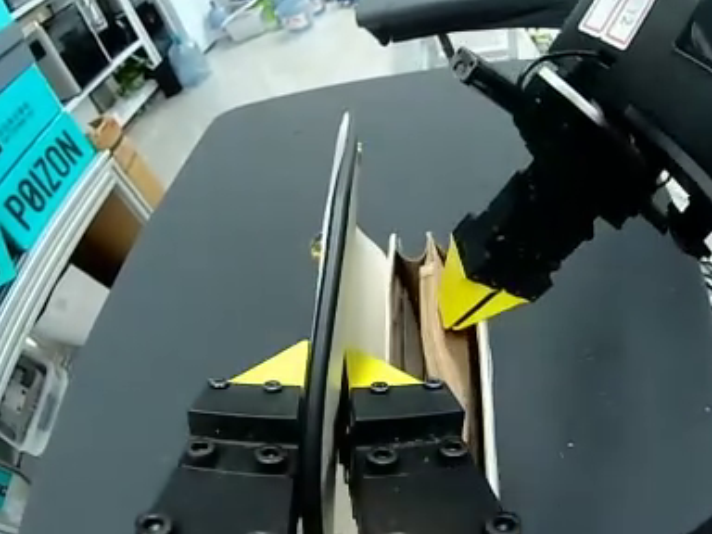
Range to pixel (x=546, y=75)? 9.2 cm.
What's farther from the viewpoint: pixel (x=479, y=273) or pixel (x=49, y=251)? Pixel (x=49, y=251).
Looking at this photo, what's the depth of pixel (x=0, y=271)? 55.6 cm.
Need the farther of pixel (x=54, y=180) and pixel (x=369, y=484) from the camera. Pixel (x=54, y=180).
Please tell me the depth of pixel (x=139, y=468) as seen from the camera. 31.1 cm.
